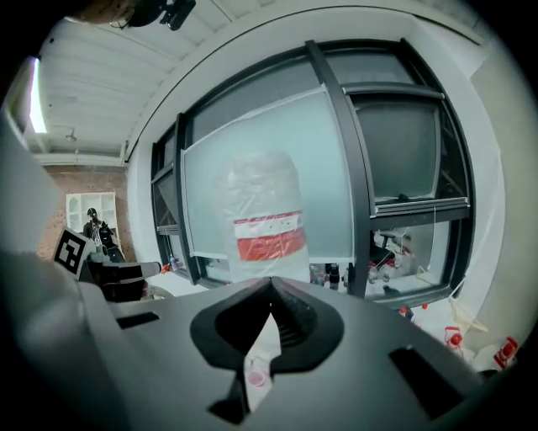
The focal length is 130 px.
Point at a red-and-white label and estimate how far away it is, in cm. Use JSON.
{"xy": [270, 236], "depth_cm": 27.4}
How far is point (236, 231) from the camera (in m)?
0.289
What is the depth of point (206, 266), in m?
1.446
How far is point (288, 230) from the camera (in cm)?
29.0
